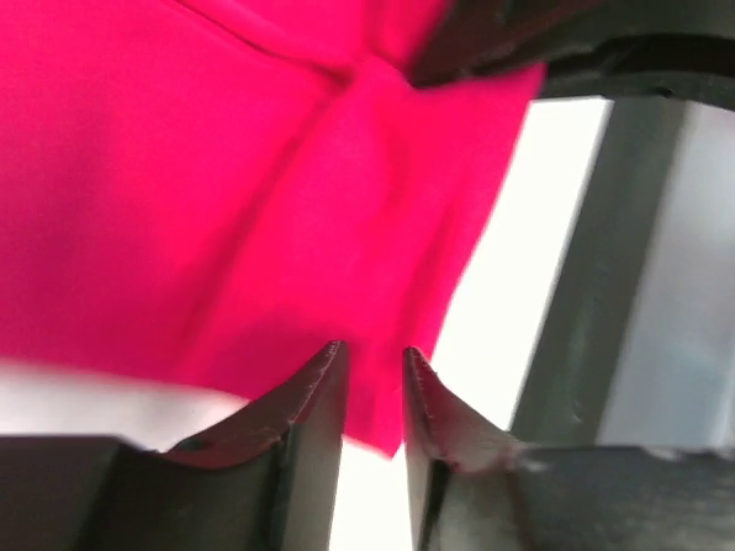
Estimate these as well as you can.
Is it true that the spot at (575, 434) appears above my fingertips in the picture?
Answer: no
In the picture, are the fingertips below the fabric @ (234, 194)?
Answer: yes
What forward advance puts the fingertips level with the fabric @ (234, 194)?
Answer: around 5.8 centimetres
